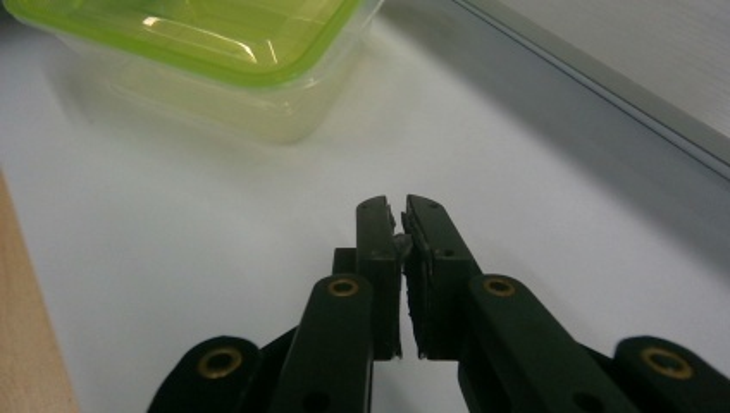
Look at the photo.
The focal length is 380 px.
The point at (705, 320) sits 13.0cm from the camera.
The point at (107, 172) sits 17.3cm from the camera.
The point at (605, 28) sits 18.2cm from the camera.
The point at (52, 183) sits 17.1cm from the camera.
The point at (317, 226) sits 15.6cm from the camera.
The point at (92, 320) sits 14.1cm from the camera.
